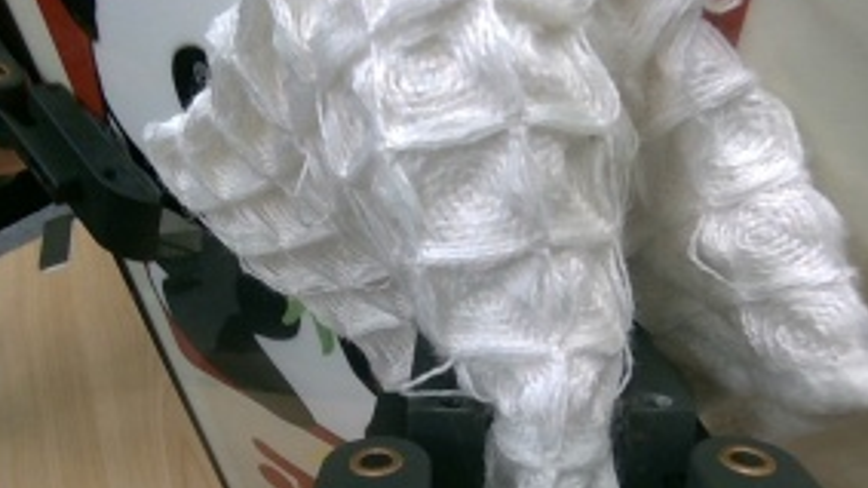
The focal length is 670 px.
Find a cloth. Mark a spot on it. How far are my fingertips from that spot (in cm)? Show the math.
Where the fingertips would meet: pixel (520, 361), depth ≈ 11.2 cm
Cloth: pixel (556, 461), depth ≈ 7.5 cm
Forward = object depth - fingertip depth = 7.5 - 11.2 = -3.7 cm
Right of the fingertips ≈ 0.1 cm
Down from the fingertips ≈ 0.9 cm
Distance = sqrt(forward^2 + right^2 + down^2) = sqrt((-3.7)^2 + 0.1^2 + 0.9^2) = 3.8 cm
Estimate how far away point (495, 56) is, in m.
0.067
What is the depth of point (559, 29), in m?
0.068
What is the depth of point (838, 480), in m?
0.095
